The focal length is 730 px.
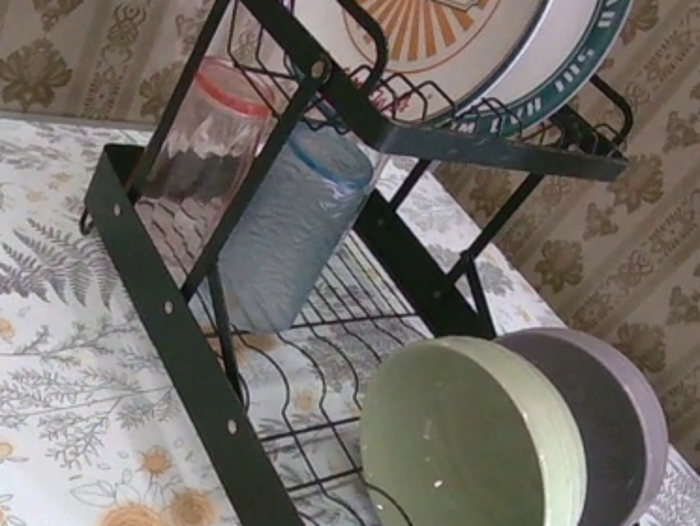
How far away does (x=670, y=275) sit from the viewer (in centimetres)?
84.6

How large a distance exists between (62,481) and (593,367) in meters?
0.332

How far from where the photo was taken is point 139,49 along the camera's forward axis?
2.279 ft

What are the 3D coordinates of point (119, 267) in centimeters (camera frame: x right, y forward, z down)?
(-16.5, 51.2, 0.4)

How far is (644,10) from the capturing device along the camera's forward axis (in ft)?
2.819

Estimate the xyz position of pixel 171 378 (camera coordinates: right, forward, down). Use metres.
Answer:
(-0.115, 0.462, 0.074)

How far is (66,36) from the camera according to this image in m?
0.640

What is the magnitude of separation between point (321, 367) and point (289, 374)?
3.4 centimetres

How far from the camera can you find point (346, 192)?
1.587 feet

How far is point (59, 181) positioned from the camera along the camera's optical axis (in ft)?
1.939

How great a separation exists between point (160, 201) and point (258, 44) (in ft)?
0.446

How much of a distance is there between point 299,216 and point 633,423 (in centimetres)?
24.8

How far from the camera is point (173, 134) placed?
492 millimetres

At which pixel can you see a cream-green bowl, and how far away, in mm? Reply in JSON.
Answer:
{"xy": [468, 464], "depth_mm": 472}

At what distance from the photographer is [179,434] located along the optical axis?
46.6 centimetres

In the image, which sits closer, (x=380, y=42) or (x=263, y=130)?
(x=380, y=42)

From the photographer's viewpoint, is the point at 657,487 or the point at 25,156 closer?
the point at 657,487

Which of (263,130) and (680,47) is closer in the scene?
(263,130)
